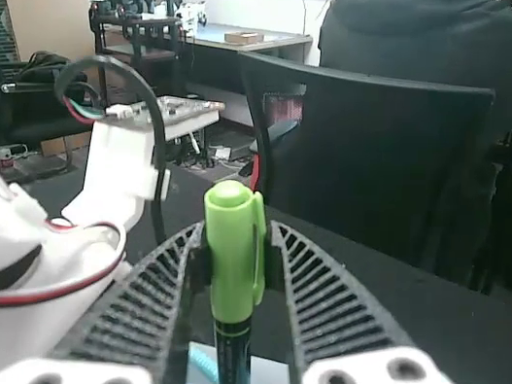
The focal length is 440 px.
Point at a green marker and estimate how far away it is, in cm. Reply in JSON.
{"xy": [234, 210], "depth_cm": 11.7}
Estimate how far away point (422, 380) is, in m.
0.07
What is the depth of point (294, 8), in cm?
240.0
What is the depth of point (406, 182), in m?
0.69
